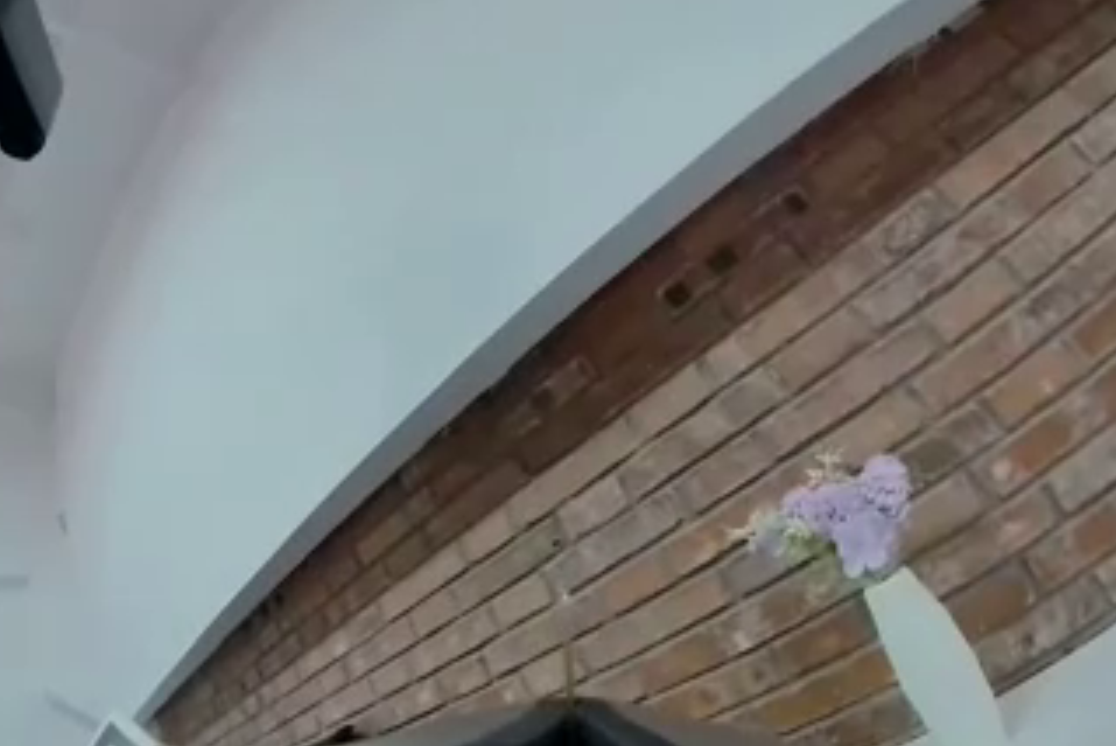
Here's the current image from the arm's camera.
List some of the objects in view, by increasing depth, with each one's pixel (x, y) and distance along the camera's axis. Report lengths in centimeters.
- purple flower: [865, 544]; 41.4 cm
- purple flower: [883, 481]; 42.7 cm
- purple flower: [820, 506]; 45.2 cm

